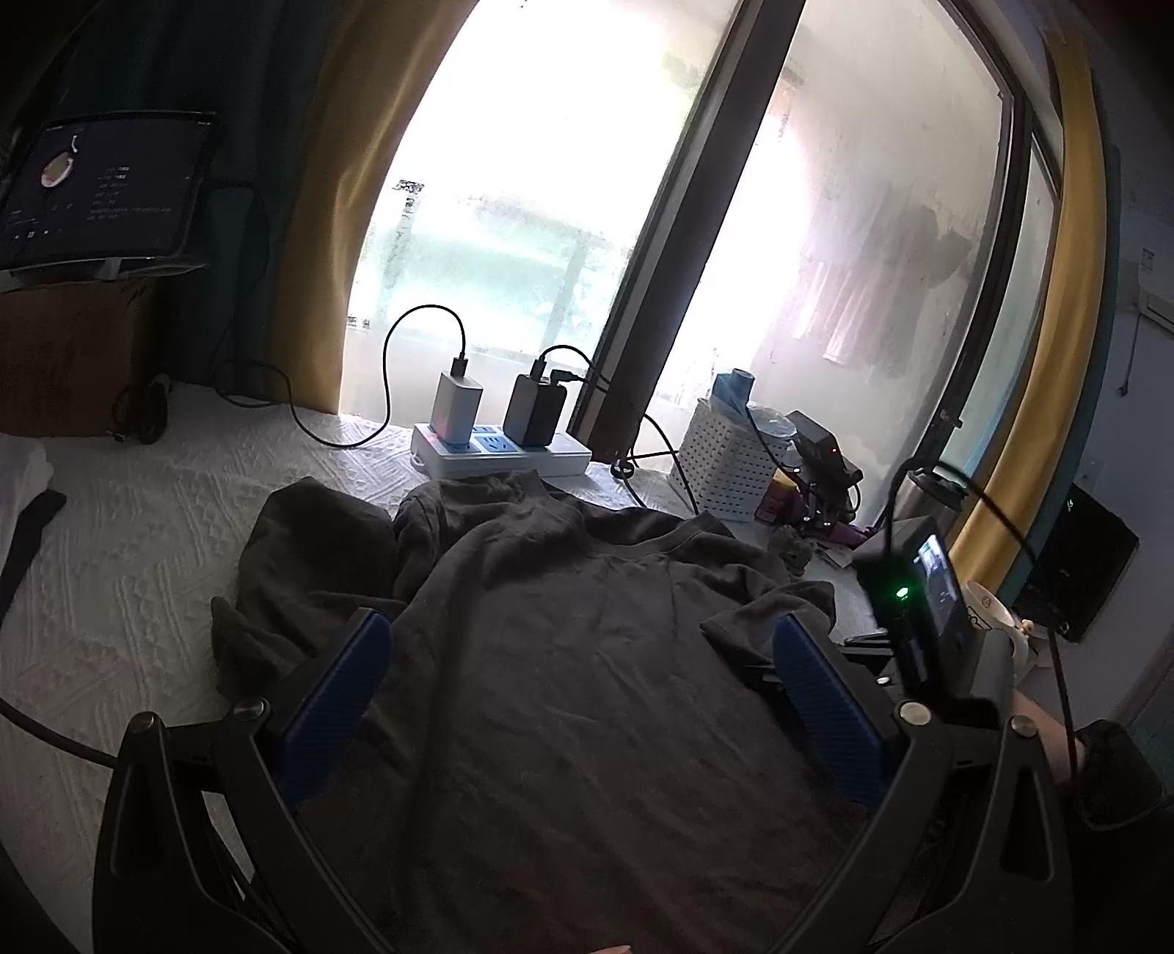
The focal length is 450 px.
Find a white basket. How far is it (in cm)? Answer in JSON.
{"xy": [727, 465], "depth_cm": 47.2}
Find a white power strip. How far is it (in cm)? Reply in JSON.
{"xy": [491, 452], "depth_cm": 40.2}
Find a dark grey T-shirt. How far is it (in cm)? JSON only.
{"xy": [564, 770], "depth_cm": 18.1}
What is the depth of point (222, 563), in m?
0.197
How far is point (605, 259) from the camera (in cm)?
49.3
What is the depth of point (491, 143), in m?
0.368
